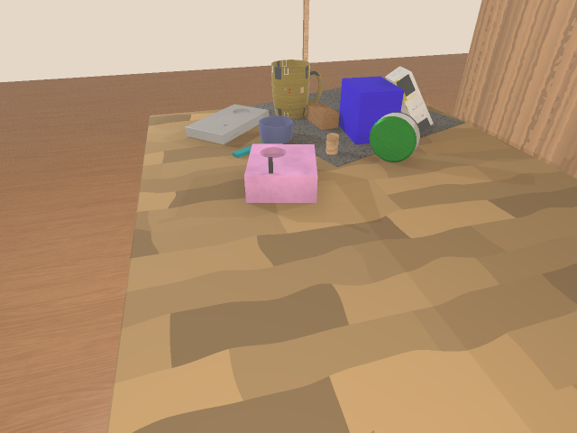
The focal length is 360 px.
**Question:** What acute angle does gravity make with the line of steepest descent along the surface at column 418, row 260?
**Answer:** about 90 degrees

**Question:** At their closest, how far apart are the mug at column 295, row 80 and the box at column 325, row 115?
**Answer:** about 0.9 centimetres

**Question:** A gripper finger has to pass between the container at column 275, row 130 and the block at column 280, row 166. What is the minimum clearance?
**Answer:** about 10.3 centimetres

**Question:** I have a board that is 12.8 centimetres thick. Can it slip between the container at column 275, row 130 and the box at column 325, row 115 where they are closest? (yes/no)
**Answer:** no

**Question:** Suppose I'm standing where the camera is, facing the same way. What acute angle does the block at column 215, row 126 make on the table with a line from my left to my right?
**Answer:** about 61 degrees

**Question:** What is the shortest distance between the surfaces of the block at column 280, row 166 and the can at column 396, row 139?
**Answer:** about 11.2 centimetres

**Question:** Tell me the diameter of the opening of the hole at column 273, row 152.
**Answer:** about 4.4 centimetres

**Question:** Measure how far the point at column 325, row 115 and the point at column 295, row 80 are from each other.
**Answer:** about 11.0 centimetres

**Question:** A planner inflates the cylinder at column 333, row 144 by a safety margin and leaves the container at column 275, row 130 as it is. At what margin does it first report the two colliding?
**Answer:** about 8.7 centimetres

